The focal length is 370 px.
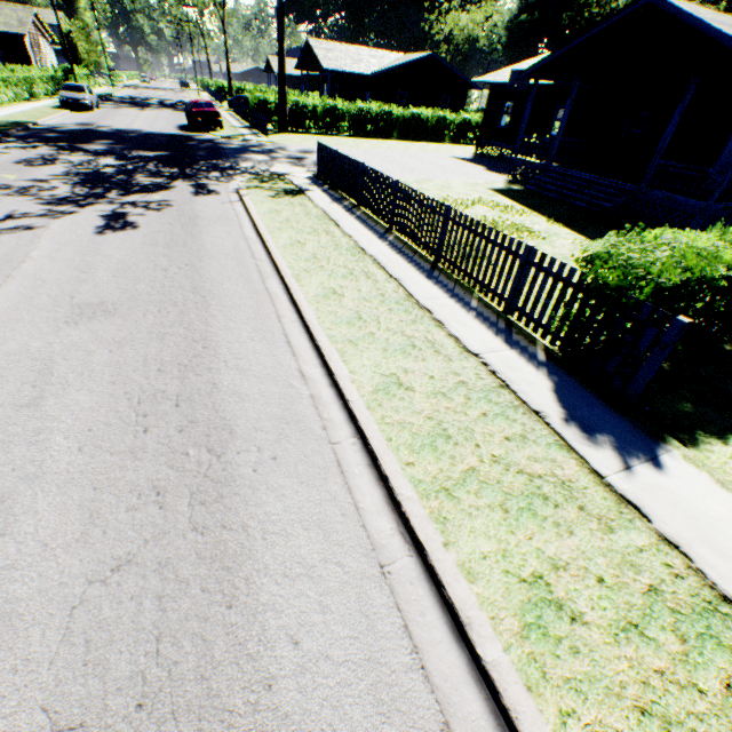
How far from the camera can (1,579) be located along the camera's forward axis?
262cm

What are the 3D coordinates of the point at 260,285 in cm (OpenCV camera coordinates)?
(-197, -150, 682)

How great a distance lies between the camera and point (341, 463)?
373 cm

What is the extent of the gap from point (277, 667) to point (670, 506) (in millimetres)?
3770

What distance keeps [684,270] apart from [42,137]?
24.7 metres

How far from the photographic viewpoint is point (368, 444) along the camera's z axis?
3.87m

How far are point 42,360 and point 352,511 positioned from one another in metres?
4.31

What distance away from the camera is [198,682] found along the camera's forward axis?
7.48 feet

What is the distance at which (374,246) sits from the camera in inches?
348

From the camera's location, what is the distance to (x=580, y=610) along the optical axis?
272cm

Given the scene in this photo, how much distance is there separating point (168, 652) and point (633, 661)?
310cm

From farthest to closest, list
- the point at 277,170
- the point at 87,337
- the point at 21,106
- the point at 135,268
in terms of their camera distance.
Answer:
the point at 21,106, the point at 277,170, the point at 135,268, the point at 87,337

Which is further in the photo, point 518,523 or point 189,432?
point 189,432

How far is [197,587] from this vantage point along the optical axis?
8.86 ft

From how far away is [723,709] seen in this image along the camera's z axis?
232 centimetres

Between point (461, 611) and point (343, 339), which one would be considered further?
point (343, 339)

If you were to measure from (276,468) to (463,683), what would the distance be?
2.22 metres

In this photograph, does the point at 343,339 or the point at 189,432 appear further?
the point at 343,339

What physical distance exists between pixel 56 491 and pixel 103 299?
3760mm

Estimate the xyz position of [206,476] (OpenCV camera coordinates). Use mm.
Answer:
(-1506, 1042, 3455)

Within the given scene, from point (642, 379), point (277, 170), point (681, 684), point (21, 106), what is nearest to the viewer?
point (681, 684)

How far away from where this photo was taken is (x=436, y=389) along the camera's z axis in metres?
4.64

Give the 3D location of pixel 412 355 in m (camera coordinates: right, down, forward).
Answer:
(0.66, -0.15, 5.22)
